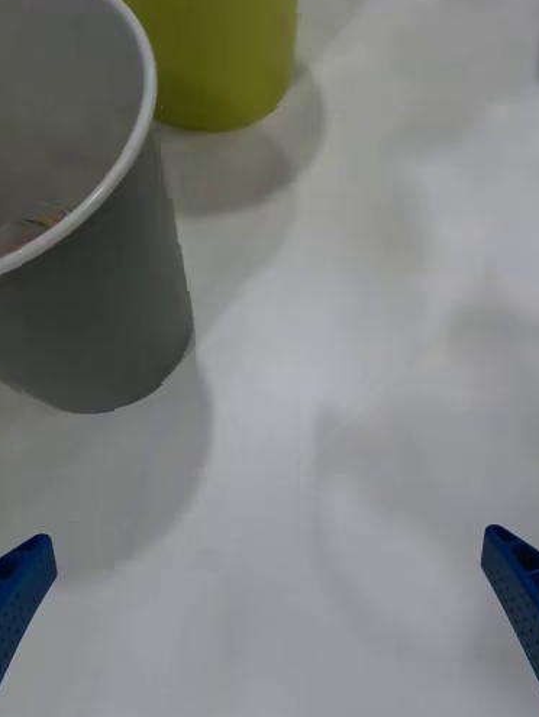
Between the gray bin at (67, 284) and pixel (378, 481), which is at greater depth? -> pixel (378, 481)
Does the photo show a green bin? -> yes
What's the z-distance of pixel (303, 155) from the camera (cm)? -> 53.3 cm
